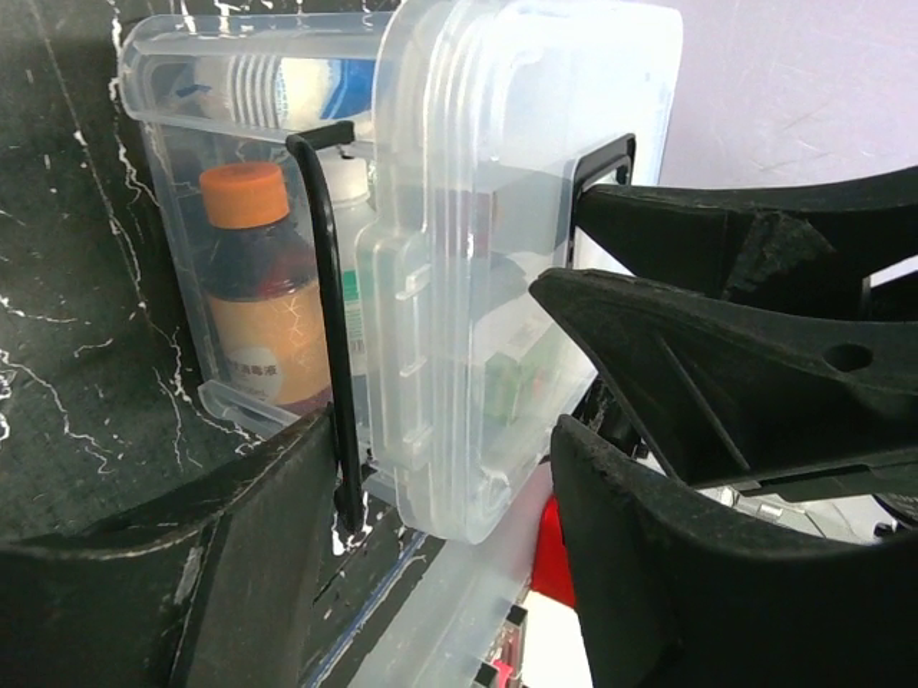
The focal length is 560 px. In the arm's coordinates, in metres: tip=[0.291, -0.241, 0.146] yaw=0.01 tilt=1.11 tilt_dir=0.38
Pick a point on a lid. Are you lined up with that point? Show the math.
Lid: pixel (244, 192)
Where the gripper would land, going straight down: (419, 411)
Gap right in the image: about 0.026 m (as if seen from straight overhead; perspective puts the point's pixel left of the landing spot)
Gap up in the image: about 0.042 m
Image right, in the arm's axes = (cos(yaw), sin(yaw)) = (cos(0.01), sin(0.01)) = (1.000, 0.010)
Image up, in the arm's axes = (-sin(yaw), cos(yaw)) = (-0.010, 1.000)
Move = gap right * image right + gap up * image up = 0.026 * (1.000, 0.010) + 0.042 * (-0.010, 1.000) = (0.026, 0.042) m
New position = tip + move = (0.291, -0.241) + (0.026, 0.042) = (0.317, -0.199) m
Distance to move = sqrt(0.026^2 + 0.042^2) = 0.049 m
Lined up (within 0.02 m)? 0.049 >= 0.02, so no
